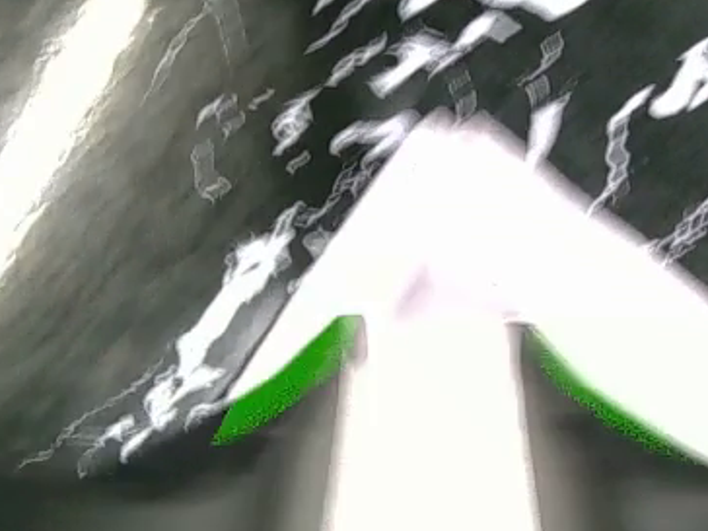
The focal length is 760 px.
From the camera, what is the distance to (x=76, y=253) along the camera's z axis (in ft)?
0.629

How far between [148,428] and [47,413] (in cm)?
2.5

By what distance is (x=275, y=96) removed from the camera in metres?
0.186

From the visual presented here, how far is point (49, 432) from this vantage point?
204 millimetres

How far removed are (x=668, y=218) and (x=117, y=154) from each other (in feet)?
0.483

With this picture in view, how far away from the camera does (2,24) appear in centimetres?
17.5

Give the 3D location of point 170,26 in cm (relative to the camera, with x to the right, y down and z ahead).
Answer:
(-4.2, -5.5, 17.9)

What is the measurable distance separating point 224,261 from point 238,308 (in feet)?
0.042

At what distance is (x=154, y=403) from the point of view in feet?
0.672

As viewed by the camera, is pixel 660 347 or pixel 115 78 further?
pixel 660 347

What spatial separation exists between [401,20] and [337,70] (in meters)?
0.020

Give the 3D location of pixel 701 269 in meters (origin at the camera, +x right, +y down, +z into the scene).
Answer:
(0.102, 0.001, 0.213)

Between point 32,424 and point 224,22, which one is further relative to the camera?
point 32,424

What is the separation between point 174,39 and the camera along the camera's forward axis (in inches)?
7.09

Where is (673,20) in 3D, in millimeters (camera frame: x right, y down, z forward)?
(85, -65, 191)

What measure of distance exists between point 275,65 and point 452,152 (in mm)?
49

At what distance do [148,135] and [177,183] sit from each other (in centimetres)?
1.3

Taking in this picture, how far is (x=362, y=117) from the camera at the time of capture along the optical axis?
19.0cm

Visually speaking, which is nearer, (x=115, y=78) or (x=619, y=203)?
(x=115, y=78)

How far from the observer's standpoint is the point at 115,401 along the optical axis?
0.204 metres

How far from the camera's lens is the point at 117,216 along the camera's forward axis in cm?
19.0
